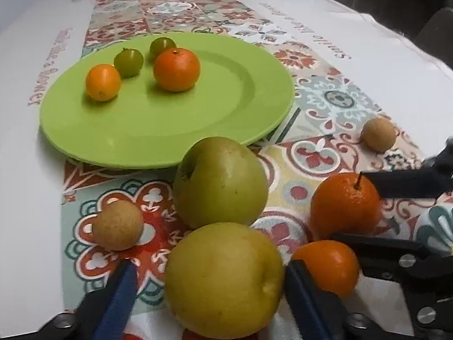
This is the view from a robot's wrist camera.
1. If the arms must not cross, with one working from the image's left and the other from its right, which object goes to the right arm, the orange located at (330,262) or the small brown fruit located at (118,226)?
The orange.
2. Suppose the orange located at (330,262) and the small brown fruit located at (118,226) trade spots. Would the orange located at (330,262) then be the one farther left in the image?
Yes.
